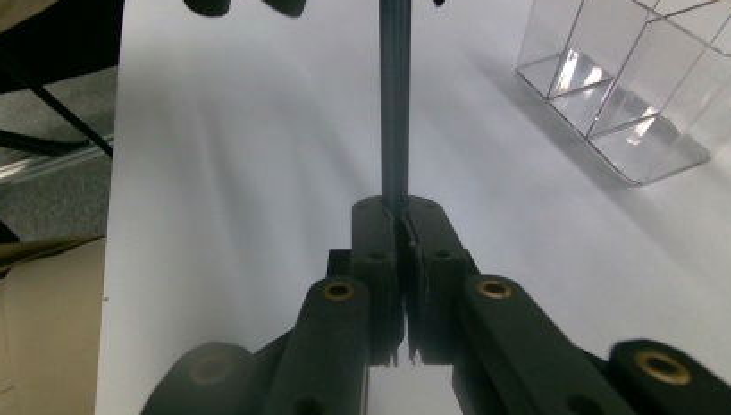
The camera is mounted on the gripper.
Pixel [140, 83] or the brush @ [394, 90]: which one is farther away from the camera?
Pixel [140, 83] is deeper.

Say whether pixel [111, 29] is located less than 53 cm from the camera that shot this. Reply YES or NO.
NO

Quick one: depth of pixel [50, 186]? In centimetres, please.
121.3 cm or so.

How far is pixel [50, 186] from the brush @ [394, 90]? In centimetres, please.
That's roughly 151.4 cm.

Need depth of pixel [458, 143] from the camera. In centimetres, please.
Roughly 25.8 cm from the viewpoint.

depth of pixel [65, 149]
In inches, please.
Estimated at 49.9 in.

